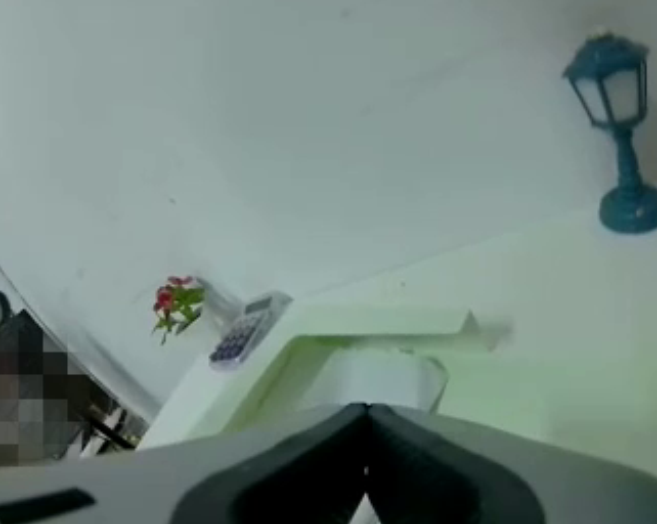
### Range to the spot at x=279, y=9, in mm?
296

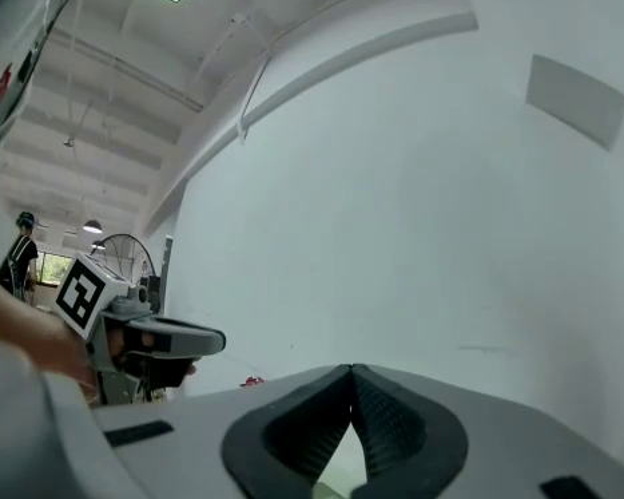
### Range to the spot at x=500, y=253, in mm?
282

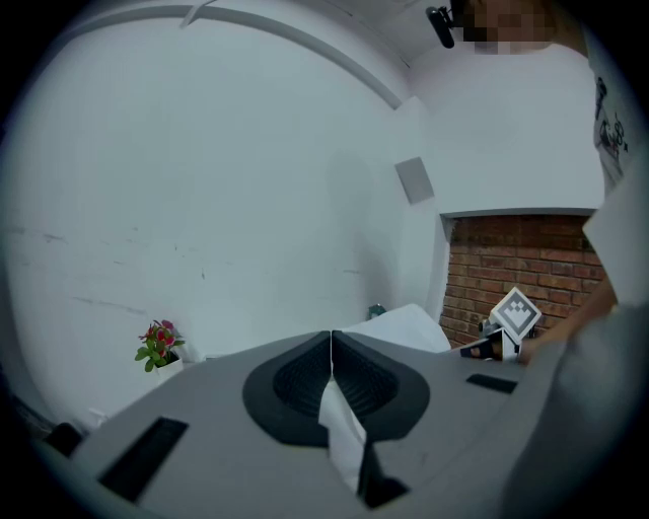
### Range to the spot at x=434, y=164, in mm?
645

